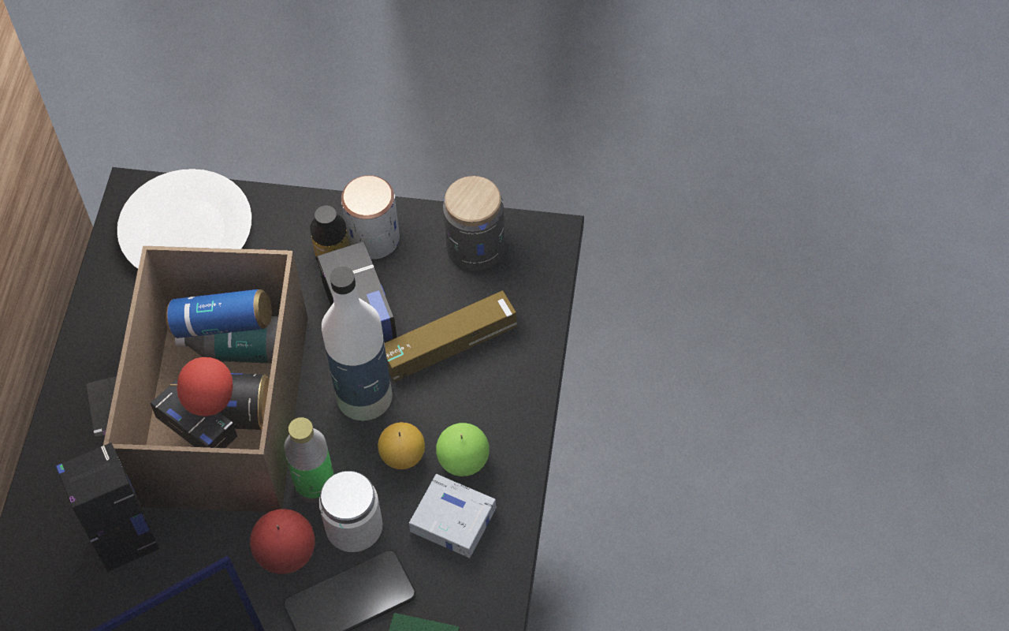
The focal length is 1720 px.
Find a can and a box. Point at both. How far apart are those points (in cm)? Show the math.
Can: pixel (371, 215), depth ≈ 237.2 cm
Box: pixel (452, 515), depth ≈ 222.1 cm
Gap in the image plane ≈ 41.2 cm
Depth gap = 237.2 − 222.1 = 15.1 cm
Distance = √(gap in the image plane² + depth gap²) = √(41.2² + 15.1²) = 43.9 cm
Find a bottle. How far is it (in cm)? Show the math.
Pixel: (355, 351)
Edges: (326, 349), (383, 337)
Size in the image = √((383 − 326)² + (349 − 337)²) = 58 px
Actual size ≈ 7.4 cm
Depth = focal length × actual size / size in the image = 1720 × 7.4 / 58 = 219.4 cm
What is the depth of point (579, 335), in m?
3.193
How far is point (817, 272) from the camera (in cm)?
325.5
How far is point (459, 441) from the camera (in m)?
2.237
